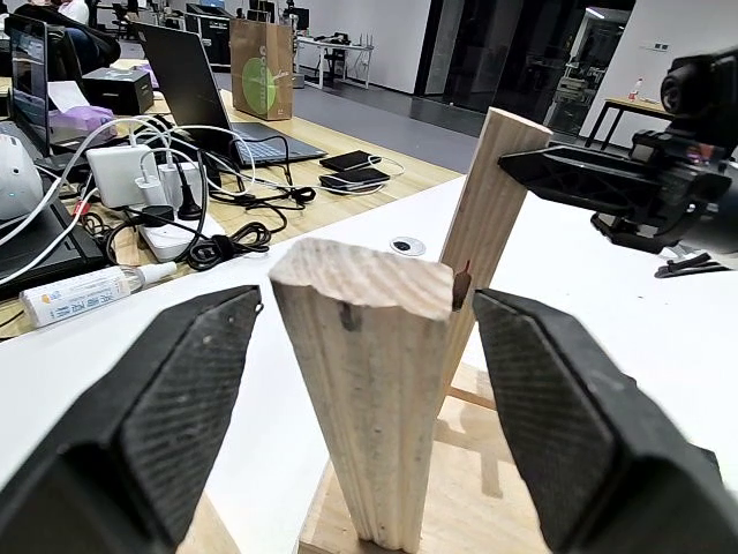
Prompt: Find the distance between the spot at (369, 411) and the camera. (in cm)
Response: 10.3 cm.

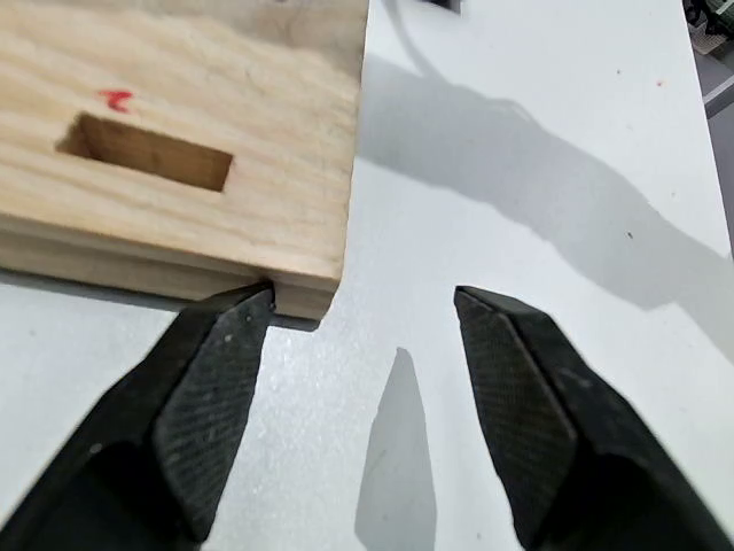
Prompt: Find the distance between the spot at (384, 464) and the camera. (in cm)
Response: 10.8 cm.

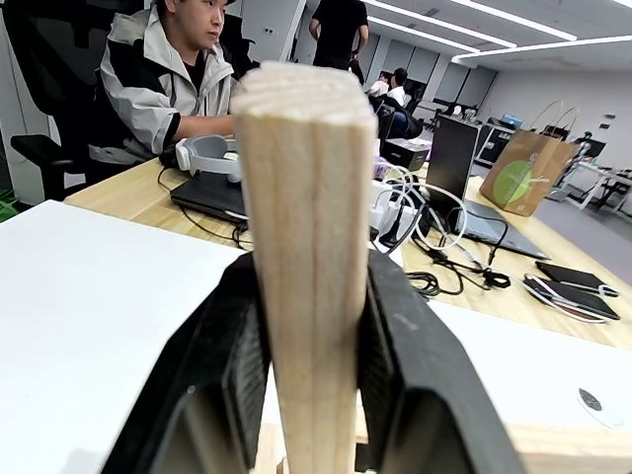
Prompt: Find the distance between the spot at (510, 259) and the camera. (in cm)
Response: 68.9 cm.

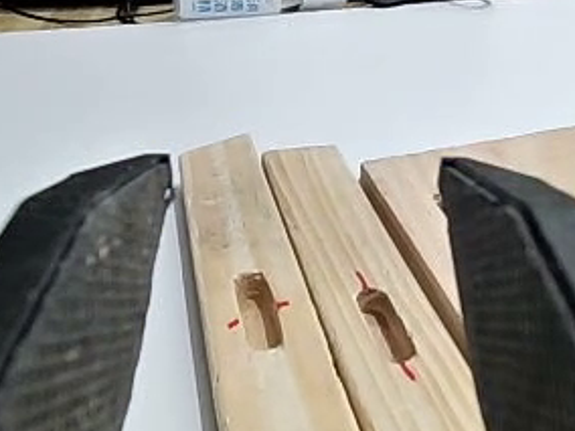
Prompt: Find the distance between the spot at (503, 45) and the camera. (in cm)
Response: 40.7 cm.

